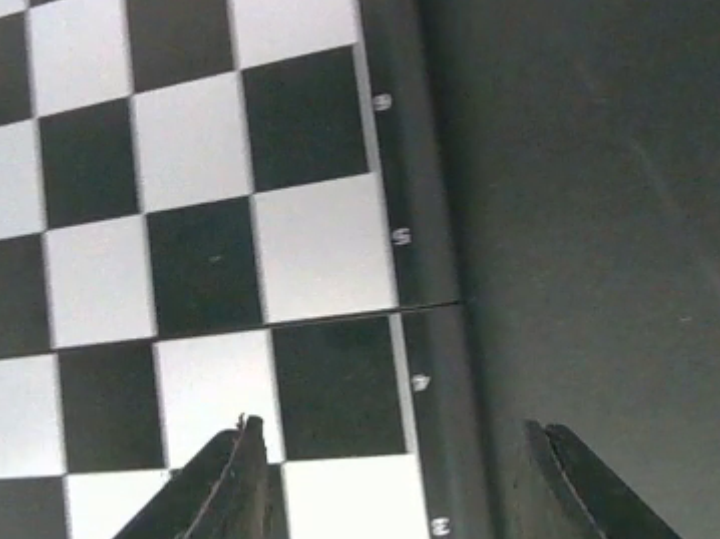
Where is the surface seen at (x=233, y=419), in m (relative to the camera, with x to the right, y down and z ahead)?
(-0.030, 0.036, 0.194)

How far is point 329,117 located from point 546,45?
0.06 meters

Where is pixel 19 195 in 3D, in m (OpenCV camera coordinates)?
(-0.094, -0.021, 0.215)

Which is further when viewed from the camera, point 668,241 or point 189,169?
point 189,169

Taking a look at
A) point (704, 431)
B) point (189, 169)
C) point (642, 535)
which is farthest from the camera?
point (189, 169)

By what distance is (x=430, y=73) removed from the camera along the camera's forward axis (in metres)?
0.18

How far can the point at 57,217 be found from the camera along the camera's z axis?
211 mm

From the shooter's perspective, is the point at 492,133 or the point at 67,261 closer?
the point at 492,133

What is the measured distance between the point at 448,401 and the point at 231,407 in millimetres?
54

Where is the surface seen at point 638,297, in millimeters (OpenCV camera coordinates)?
(63, 6, 177)

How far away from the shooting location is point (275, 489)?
191 millimetres

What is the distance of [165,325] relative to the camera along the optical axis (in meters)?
0.20

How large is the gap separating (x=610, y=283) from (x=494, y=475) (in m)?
0.05

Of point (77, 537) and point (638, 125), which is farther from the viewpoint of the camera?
point (77, 537)

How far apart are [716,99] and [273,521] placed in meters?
0.14

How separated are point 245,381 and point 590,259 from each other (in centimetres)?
8.7

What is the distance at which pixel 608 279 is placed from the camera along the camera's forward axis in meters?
0.18

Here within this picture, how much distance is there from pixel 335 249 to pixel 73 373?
0.264 ft

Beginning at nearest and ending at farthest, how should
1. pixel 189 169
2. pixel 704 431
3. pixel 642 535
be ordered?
pixel 642 535
pixel 704 431
pixel 189 169

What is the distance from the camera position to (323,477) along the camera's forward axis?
0.19m

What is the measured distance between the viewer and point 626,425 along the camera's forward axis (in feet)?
0.59

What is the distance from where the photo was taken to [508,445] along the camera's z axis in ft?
0.61

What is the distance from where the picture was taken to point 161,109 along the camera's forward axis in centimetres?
20.0
